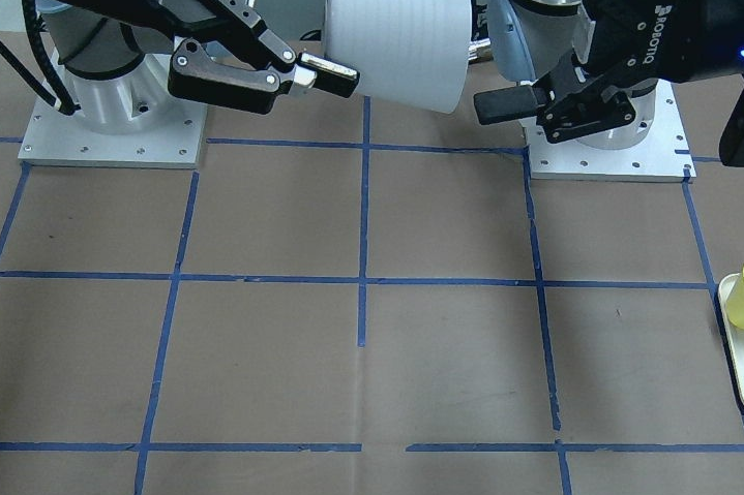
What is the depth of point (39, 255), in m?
0.965
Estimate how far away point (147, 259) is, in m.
0.970
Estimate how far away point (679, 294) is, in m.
0.985
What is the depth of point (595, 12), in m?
0.399
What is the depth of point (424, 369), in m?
0.907
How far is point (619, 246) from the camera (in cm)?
102.0
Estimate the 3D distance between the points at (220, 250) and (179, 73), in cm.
61.0
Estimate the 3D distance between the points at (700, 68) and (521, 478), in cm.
53.2
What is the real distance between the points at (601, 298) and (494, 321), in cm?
15.6
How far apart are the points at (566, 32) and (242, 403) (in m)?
0.616
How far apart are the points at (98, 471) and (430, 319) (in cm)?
43.7
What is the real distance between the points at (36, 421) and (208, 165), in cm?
42.8
